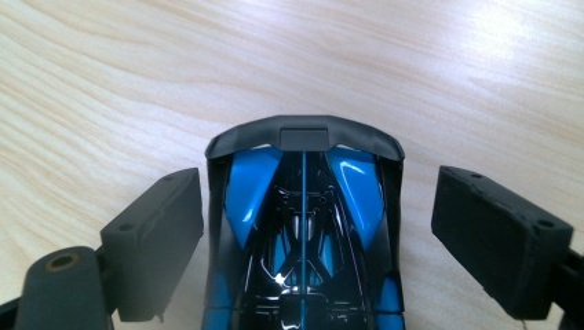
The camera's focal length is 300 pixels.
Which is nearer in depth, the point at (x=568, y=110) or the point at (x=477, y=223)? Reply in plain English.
The point at (x=477, y=223) is nearer.
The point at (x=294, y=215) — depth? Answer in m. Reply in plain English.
0.096 m.
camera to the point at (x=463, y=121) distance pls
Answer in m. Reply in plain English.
Close to 0.146 m.
